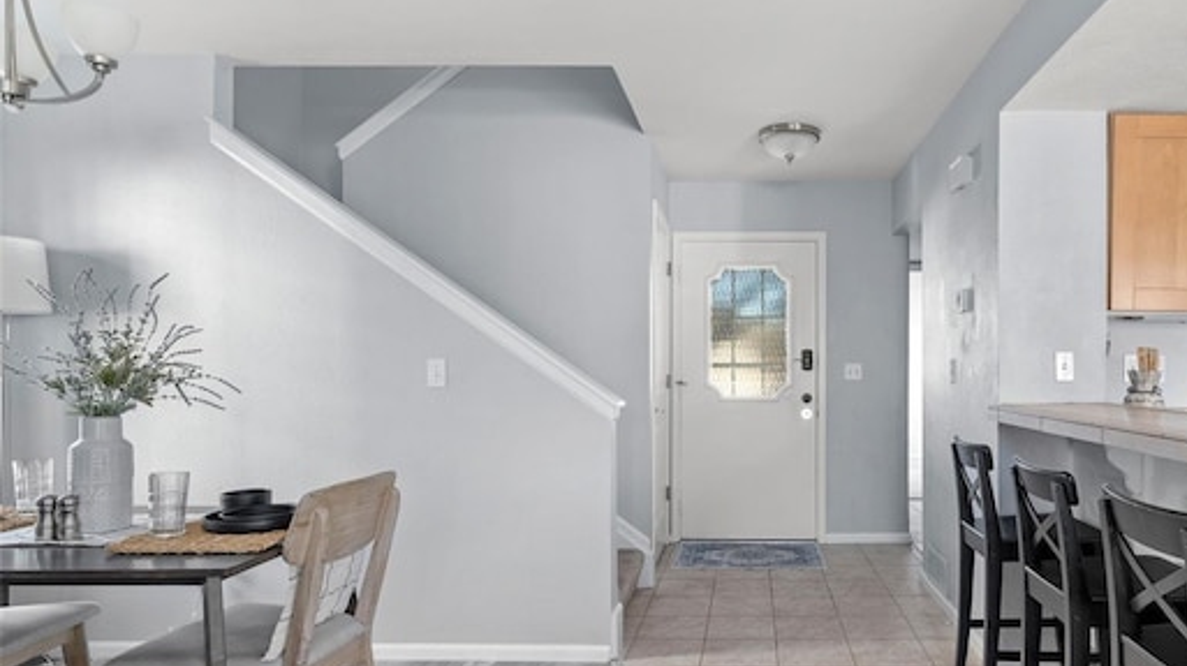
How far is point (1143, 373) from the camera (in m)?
3.482
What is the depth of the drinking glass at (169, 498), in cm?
231.1
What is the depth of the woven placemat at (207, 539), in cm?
219.0
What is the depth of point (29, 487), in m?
2.477
